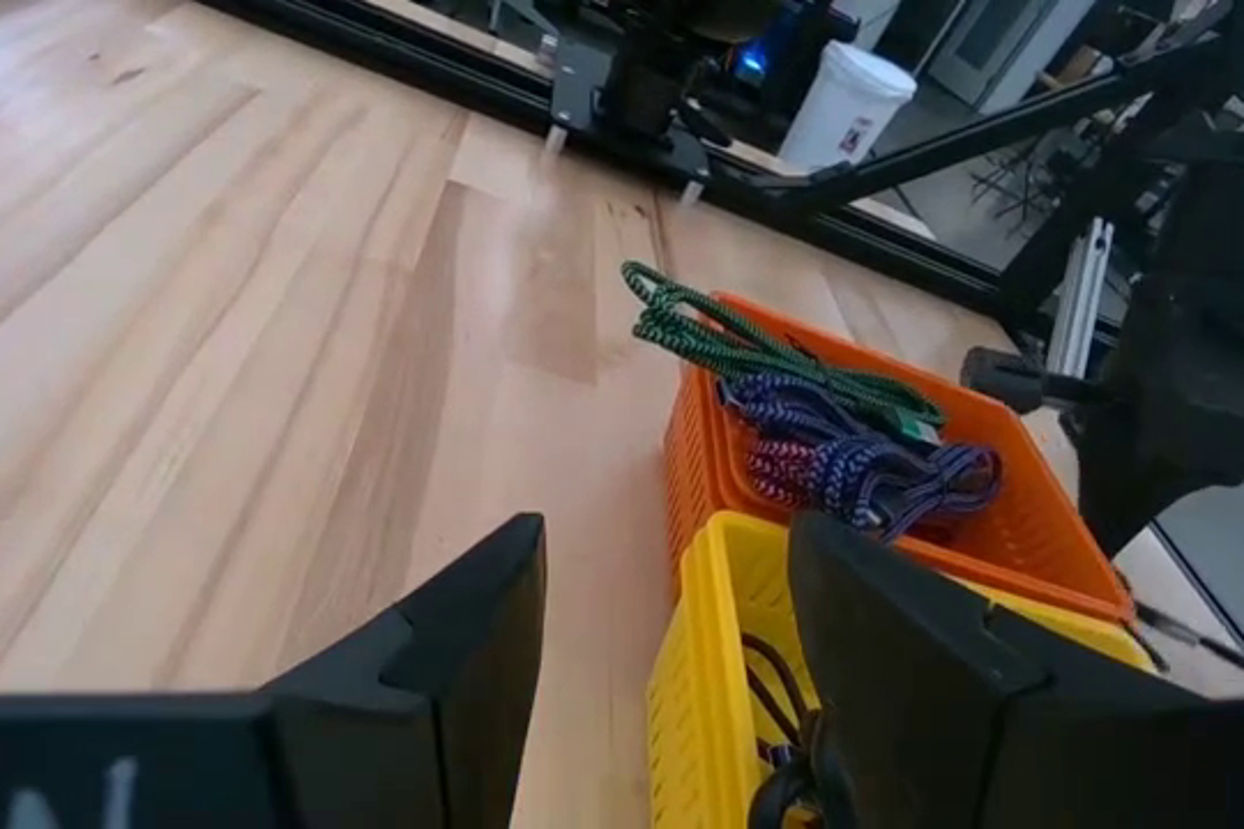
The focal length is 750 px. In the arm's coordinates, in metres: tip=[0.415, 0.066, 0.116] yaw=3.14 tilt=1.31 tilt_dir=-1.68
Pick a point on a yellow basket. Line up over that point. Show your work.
Yellow basket: pixel (708, 717)
Spot straight below the gripper: below the image
Error right in the image ≈ 0.040 m
Error up in the image ≈ 0.020 m
Image right, in the arm's axes = (cos(yaw), sin(yaw)) = (cos(3.14), sin(3.14)) = (-1.000, 0.002)
Image up, in the arm's axes = (-sin(yaw), cos(yaw)) = (-0.002, -1.000)
Move = error right · image right + error up · image up = 0.040 · (-1.000, 0.002) + 0.020 · (-0.002, -1.000) = (-0.040, -0.020) m
New position = tip + move = (0.415, 0.066) + (-0.040, -0.020) = (0.375, 0.046) m
Length of the move = √((-0.040)² + (-0.020)²) = 0.045 m
Lined up before moving (within 0.02 m)? 0.045 ≥ 0.02, so no
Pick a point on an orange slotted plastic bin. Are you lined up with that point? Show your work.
Orange slotted plastic bin: pixel (1021, 549)
Spot straight below the gripper: below the image
Error right in the image ≈ 0.188 m
Error up in the image ≈ 0.126 m
Image right, in the arm's axes = (cos(yaw), sin(yaw)) = (cos(3.14), sin(3.14)) = (-1.000, 0.002)
Image up, in the arm's axes = (-sin(yaw), cos(yaw)) = (-0.002, -1.000)
Move = error right · image right + error up · image up = 0.188 · (-1.000, 0.002) + 0.126 · (-0.002, -1.000) = (-0.188, -0.126) m
New position = tip + move = (0.415, 0.066) + (-0.188, -0.126) = (0.227, -0.060) m
Length of the move = √((-0.188)² + (-0.126)²) = 0.226 m
Lined up (within 0.02 m)? 0.226 ≥ 0.02, so no
